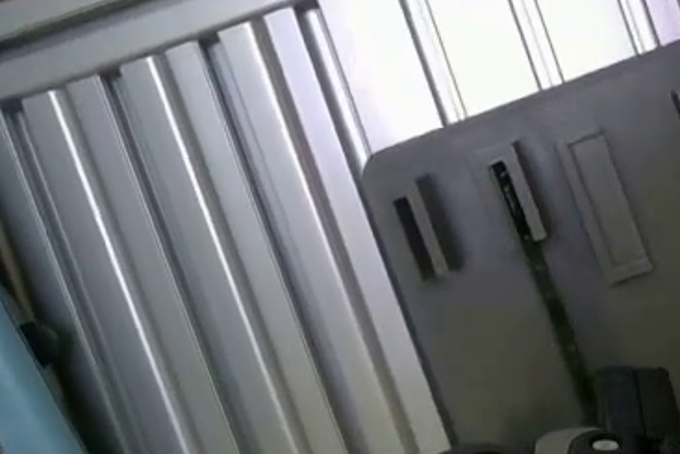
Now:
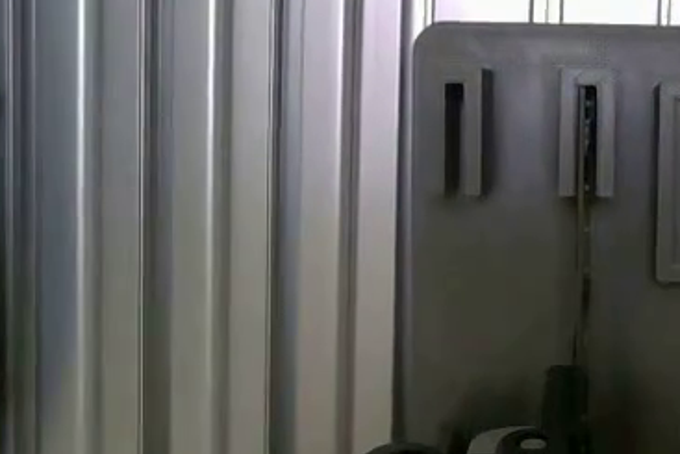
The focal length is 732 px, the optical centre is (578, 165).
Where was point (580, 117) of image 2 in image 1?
[499, 188]
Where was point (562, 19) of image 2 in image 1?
[466, 113]
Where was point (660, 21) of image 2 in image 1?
[540, 85]
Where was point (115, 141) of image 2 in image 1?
[171, 332]
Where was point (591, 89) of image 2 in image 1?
[500, 165]
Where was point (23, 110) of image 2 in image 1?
[95, 335]
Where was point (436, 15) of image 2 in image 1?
[371, 148]
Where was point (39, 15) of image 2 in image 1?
[81, 261]
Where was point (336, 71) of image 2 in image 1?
[313, 217]
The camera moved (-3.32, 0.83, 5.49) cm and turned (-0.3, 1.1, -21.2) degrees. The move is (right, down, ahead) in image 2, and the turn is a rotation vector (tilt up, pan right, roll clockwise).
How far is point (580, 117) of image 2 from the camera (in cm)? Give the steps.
Same point in image 1: (499, 188)
Lens distortion: small
Without the rotation = (499, 188) rotated by (0.3, -1.1, 21.2) degrees = (483, 152)
Disparity in x = 483 - 580 = -97 px
Pixels from centre = 483 - 578 = -95 px
Depth = (focal length * move right - pixels from centre * move ahead) / disparity = (732 * (-3.32) - (-95) * 5.49) / (-97) = (-2430.24 - (-521.55)) / (-97) = -1908.69 / (-97) = 19.7 cm
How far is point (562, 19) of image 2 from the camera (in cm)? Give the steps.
Same point in image 1: (466, 113)
Lens distortion: small
Without the rotation = (466, 113) rotated by (0.3, -1.1, 21.2) degrees = (479, 69)
Disparity in x = 479 - 562 = -83 px
Pixels from centre = 479 - 578 = -99 px
Depth = (focal length * move right - pixels from centre * move ahead) / disparity = (732 * (-3.32) - (-99) * 5.49) / (-83) = (-2430.24 - (-543.51)) / (-83) = -1886.73 / (-83) = 22.7 cm
